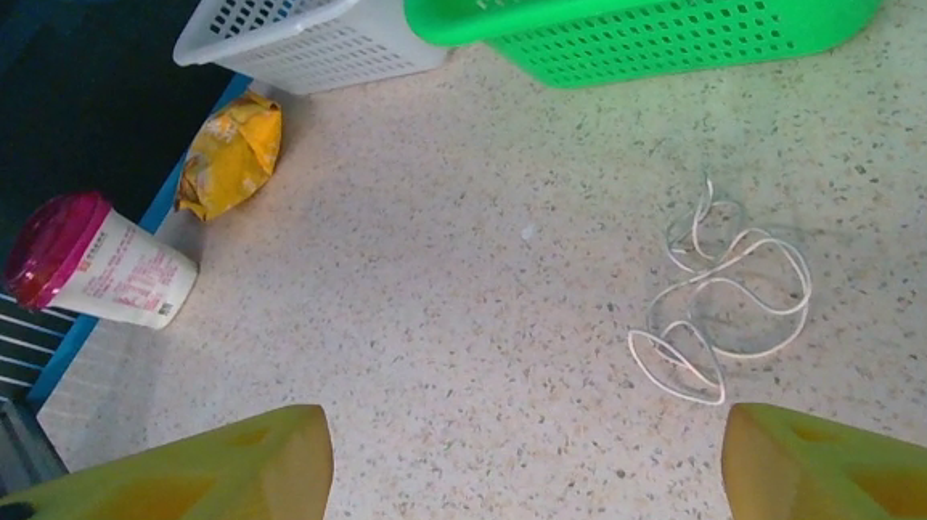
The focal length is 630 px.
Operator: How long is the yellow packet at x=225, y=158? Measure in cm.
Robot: 11
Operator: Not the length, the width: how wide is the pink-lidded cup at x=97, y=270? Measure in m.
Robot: 0.08
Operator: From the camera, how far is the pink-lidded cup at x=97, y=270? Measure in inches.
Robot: 18
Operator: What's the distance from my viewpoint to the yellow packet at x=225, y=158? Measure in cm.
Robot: 52
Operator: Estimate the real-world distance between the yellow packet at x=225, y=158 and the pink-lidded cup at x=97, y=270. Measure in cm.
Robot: 13
